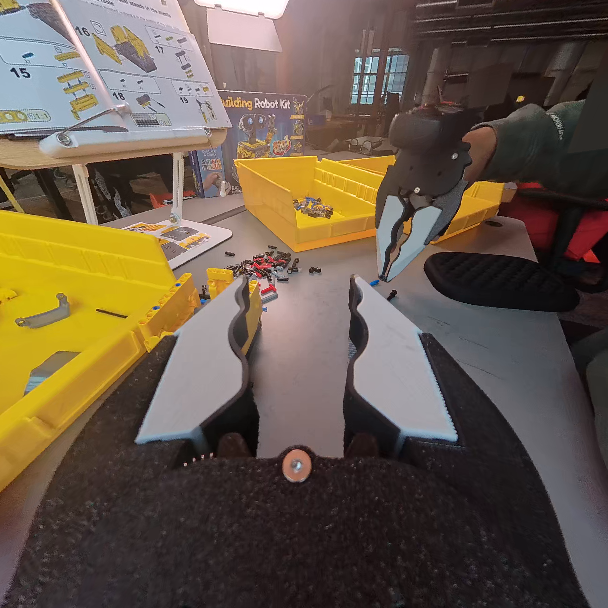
Seen from the camera, of the surface at [375, 354] and the surface at [452, 66] the further one is the surface at [452, 66].
Looking through the camera, the surface at [35, 121] is about 24 cm away.
The range from the camera to the surface at [357, 173] is 53 cm.
